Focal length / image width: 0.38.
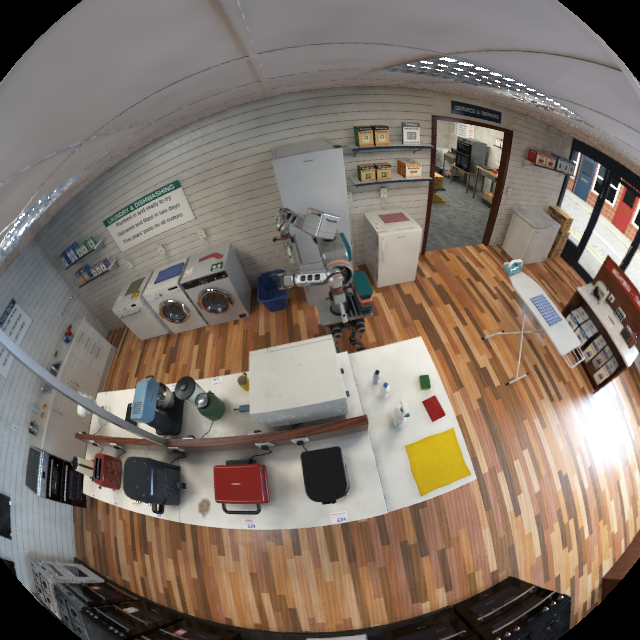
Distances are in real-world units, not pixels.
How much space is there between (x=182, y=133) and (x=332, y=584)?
4.422 m

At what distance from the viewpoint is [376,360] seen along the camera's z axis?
1.560m

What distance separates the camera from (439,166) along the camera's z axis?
5735mm

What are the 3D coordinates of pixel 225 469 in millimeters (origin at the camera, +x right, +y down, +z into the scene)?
(-518, 820, 1070)

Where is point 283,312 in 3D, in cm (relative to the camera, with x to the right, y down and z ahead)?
(-47.1, -9.7, 307.3)

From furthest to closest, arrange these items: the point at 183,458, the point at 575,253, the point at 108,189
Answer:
the point at 575,253, the point at 108,189, the point at 183,458

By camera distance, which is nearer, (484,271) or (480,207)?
(484,271)

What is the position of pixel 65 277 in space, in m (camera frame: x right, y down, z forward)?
(-4.308, -0.719, 2.365)

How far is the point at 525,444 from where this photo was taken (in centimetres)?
152.5

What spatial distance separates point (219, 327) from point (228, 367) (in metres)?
0.690

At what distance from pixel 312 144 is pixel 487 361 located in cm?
291.1

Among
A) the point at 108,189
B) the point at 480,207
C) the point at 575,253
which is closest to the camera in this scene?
the point at 108,189

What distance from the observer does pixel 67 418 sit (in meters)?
1.718

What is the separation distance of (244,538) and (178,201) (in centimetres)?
356.6

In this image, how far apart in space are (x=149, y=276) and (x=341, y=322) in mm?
2725

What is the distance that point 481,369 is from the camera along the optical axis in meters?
2.148

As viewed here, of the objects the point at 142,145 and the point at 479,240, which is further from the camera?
the point at 479,240

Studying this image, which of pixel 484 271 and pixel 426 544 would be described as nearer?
pixel 426 544

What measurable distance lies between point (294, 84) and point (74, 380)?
424.0cm

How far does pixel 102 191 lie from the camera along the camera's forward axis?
177.1cm

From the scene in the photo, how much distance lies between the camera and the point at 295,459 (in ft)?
3.893

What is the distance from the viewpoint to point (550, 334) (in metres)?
1.316

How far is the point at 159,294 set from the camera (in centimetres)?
250.5
